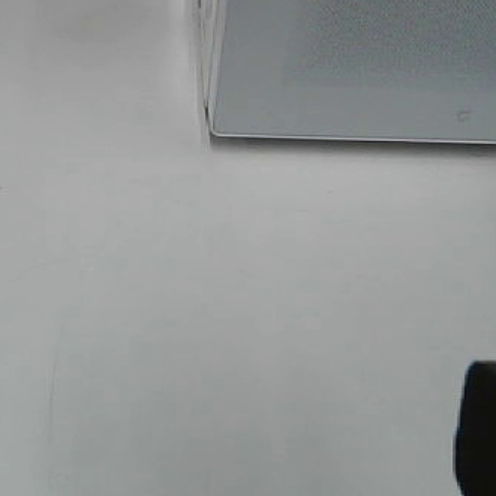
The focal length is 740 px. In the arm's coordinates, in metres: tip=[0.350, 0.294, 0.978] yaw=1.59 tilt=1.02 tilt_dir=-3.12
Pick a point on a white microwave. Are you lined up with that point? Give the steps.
White microwave: at (417, 50)
Going straight down, the gripper lands: below the picture
Gap right in the picture: about 0.158 m
Gap up in the picture: about 0.351 m
Picture right, in the arm's axes = (cos(yaw), sin(yaw)) = (cos(1.59), sin(1.59)) = (-0.019, 1.000)
Picture up, in the arm's axes = (-sin(yaw), cos(yaw)) = (-1.000, -0.019)
Move = gap right * picture right + gap up * picture up = 0.158 * (-0.019, 1.000) + 0.351 * (-1.000, -0.019) = (-0.354, 0.151) m
Goal = tip + move = (0.350, 0.294) + (-0.354, 0.151) = (-0.004, 0.445) m
Length of the move = sqrt((-0.354)^2 + 0.151^2) = 0.385 m
Lined up (within 0.02 m)? 0.385 >= 0.02, so no
